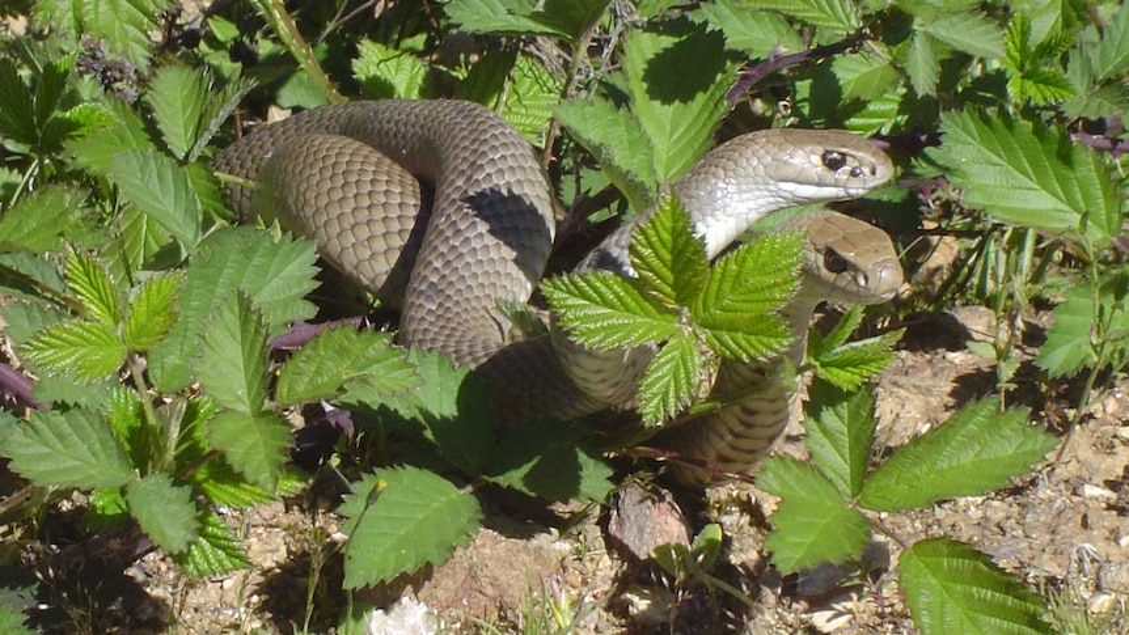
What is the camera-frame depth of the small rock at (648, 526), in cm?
312.1
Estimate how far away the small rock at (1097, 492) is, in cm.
343.0
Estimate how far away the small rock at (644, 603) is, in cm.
303.3
